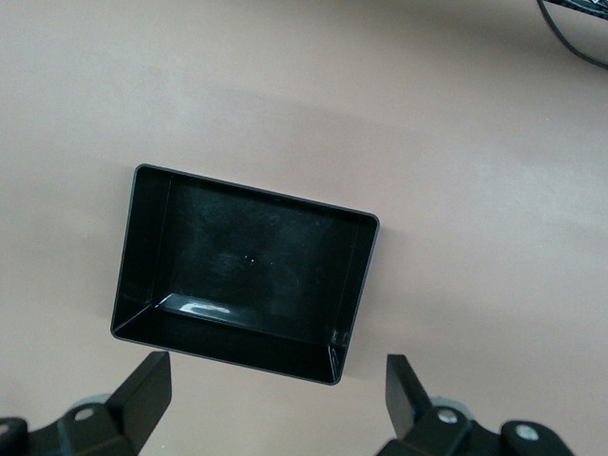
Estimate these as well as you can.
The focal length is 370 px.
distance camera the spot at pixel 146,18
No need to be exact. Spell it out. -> Five hundred thirty-four millimetres.
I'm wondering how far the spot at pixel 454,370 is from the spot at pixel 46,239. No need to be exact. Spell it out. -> Six hundred eighty-eight millimetres.
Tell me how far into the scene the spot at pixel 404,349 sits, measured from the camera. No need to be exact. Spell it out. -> Five hundred ninety-four millimetres.
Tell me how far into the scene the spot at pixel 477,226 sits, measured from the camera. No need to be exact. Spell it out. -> Five hundred sixty-eight millimetres.
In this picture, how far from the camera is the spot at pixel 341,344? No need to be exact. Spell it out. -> Five hundred forty-three millimetres.
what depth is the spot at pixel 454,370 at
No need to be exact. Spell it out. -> Five hundred ninety-seven millimetres.
